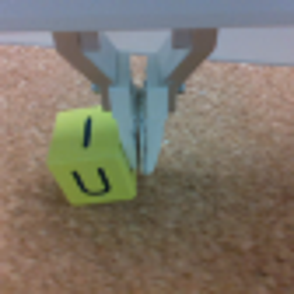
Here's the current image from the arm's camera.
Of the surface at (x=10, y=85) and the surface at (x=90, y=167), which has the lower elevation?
The surface at (x=10, y=85) is lower.
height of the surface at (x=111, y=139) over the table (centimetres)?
It's 4.0 cm up.
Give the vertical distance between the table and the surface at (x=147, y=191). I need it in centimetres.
It's 0.0 cm up.
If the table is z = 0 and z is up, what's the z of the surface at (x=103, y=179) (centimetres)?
Its height is 2.4 cm.
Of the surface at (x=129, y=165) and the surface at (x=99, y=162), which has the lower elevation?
The surface at (x=129, y=165) is lower.
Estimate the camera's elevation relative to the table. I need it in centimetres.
It's 16.2 cm up.
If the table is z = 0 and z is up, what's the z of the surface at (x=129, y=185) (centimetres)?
It's 1.5 cm up.
